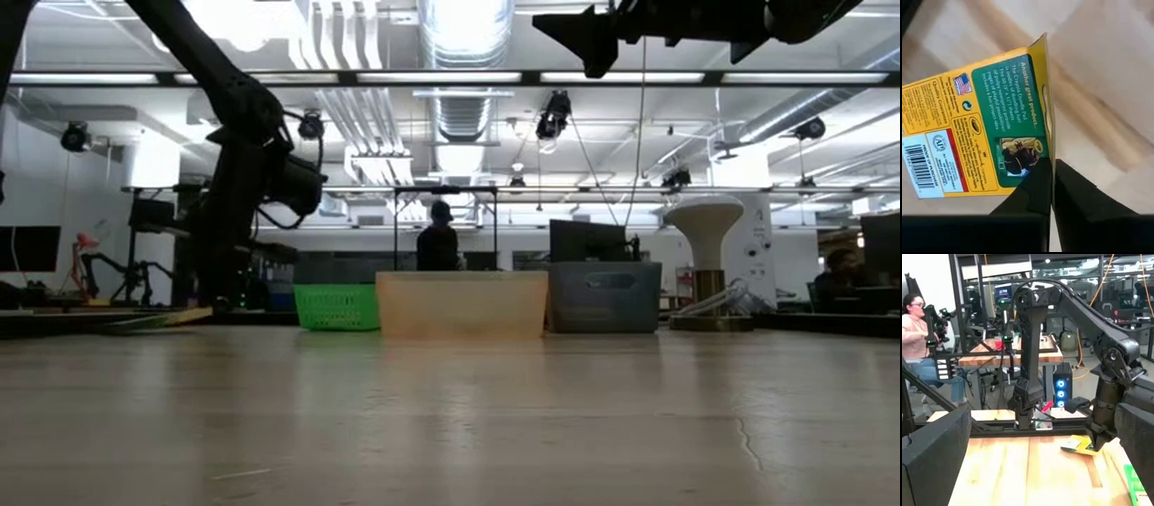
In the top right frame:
(1) How far into the scene is the surface at column 942, row 64, counting from the camera? [cm]
Solution: 13.7 centimeters
(2) does the surface at column 927, row 225 sit closer to the lens than the surface at column 973, row 40 does
True or false?
Solution: true
(3) Could you estimate how far the surface at column 1038, row 209 is from the camera? [cm]
Solution: 6.1 centimeters
(4) What's the depth of the surface at column 1018, row 165 in this frame? [cm]
Solution: 11.7 centimeters
(5) The surface at column 1045, row 95 is how far from the camera? [cm]
Solution: 10.5 centimeters
(6) how far apart the surface at column 1045, row 95 and the flat yellow-orange crayon box seen at column 979, row 129
[cm]
Solution: 4.1 centimeters
(7) What's the spatial distance between the surface at column 973, row 40 and the surface at column 942, row 64? [cm]
Solution: 2.4 centimeters
